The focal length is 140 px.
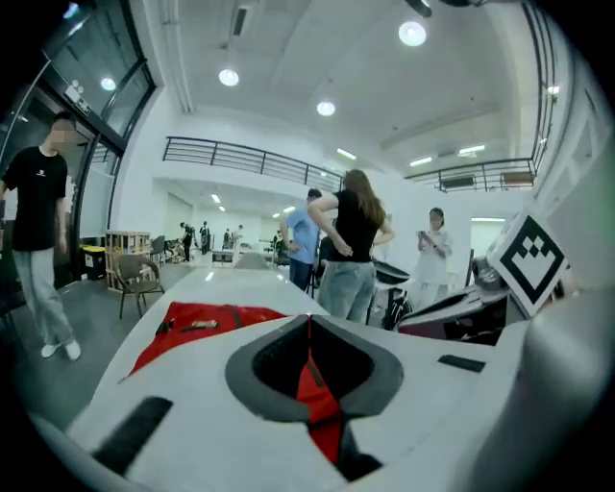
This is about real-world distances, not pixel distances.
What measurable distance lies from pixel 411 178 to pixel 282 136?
4.799m

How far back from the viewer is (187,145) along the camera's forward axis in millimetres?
2900

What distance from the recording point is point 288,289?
0.778 metres

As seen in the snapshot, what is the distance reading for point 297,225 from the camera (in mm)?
1688

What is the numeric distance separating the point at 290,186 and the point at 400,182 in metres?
3.115

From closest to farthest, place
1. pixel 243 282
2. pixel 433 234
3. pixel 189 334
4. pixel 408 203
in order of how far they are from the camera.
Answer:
pixel 189 334 → pixel 243 282 → pixel 433 234 → pixel 408 203

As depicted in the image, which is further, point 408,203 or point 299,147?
point 299,147

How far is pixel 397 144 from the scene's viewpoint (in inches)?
191.87

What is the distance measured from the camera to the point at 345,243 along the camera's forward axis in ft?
2.712

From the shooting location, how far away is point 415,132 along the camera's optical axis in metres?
3.946

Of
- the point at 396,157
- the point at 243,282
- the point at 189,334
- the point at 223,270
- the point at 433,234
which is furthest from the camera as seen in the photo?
the point at 396,157

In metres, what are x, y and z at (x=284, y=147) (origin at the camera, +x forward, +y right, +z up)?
(4.257, -0.768, 3.278)

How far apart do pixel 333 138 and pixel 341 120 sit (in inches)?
30.11

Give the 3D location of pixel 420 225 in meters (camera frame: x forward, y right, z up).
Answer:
(2.630, 2.400, 0.436)

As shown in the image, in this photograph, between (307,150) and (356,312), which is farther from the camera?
(307,150)

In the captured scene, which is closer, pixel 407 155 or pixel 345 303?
pixel 345 303

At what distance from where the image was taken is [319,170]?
193.21 inches

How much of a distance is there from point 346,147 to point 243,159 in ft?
12.989

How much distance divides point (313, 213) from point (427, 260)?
5.362 ft

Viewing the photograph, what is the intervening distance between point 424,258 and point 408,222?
1679mm

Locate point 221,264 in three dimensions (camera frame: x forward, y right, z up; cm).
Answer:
(390.2, -255.9, -56.5)

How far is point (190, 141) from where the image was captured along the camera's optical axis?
2927 mm

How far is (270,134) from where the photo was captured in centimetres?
398.2
